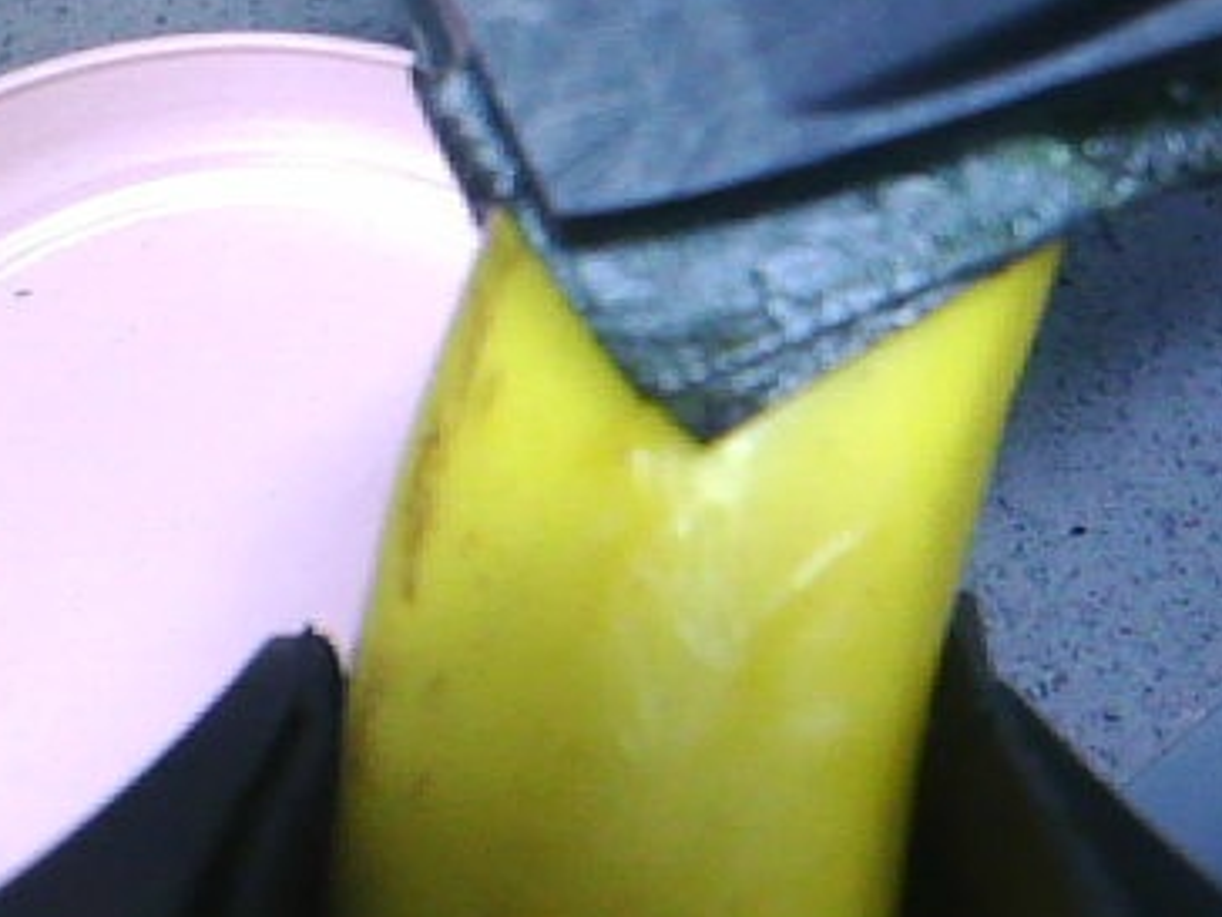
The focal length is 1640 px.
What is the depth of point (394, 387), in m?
0.30
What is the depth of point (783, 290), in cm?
9.8
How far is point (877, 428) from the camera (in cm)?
10.1
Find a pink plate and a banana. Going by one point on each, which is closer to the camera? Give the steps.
Pink plate: pixel (28, 424), depth ≈ 29.1 cm
Banana: pixel (646, 663), depth ≈ 10.0 cm
Comparison: 10.0 < 29.1
Closer to the camera: banana
